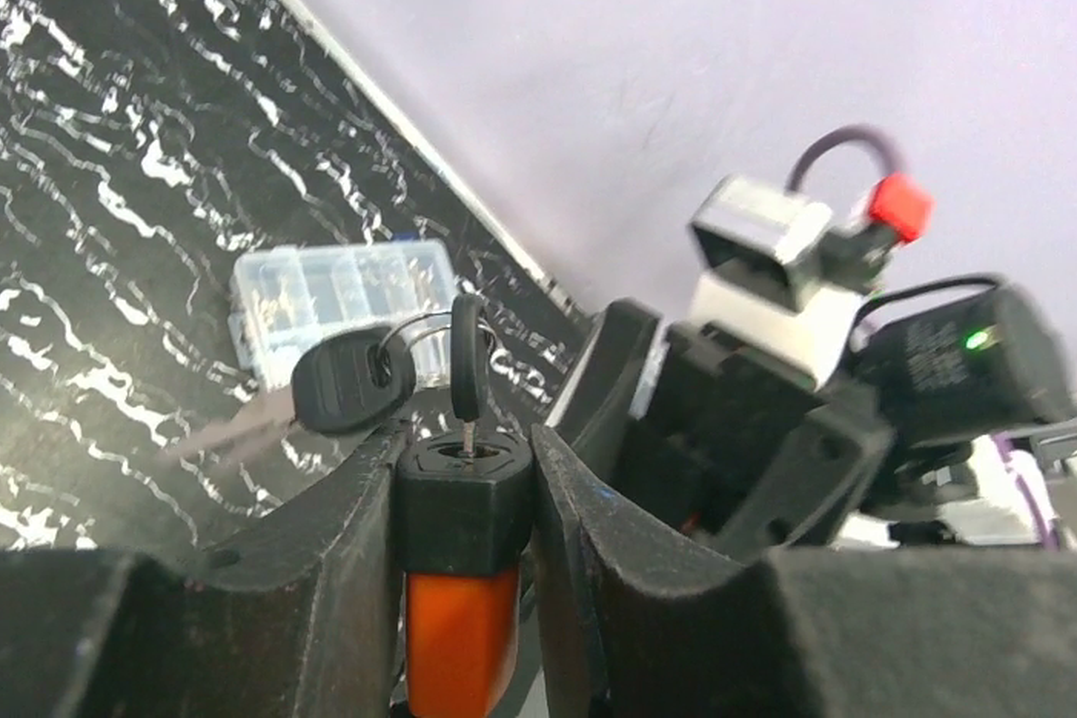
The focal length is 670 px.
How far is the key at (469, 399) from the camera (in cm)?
12.3
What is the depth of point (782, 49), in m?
0.54
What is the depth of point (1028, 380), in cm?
23.4
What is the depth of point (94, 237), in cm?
49.2
